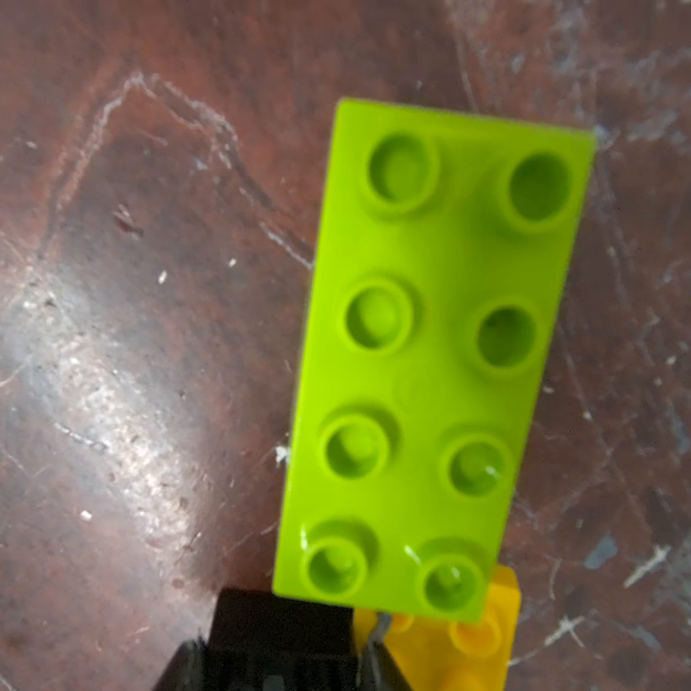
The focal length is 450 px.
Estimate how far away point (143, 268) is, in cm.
9.7
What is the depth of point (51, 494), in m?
0.108
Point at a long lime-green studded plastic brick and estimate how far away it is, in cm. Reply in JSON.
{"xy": [450, 193], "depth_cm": 5.5}
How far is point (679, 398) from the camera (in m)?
0.098
